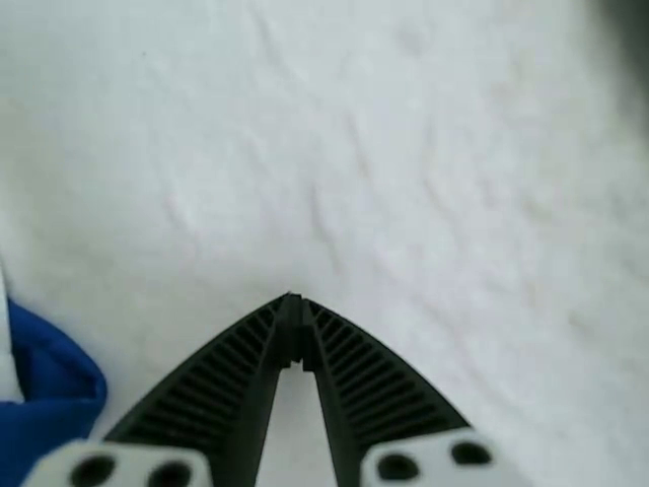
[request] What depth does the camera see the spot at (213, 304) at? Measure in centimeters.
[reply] 12.7 cm
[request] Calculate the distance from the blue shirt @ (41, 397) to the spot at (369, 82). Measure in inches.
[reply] 4.7 in
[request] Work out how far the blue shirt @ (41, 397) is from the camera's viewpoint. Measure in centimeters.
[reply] 12.3 cm
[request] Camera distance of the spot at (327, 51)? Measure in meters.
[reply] 0.117 m
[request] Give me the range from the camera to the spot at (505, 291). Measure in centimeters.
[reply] 12.1 cm
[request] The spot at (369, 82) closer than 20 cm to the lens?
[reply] yes
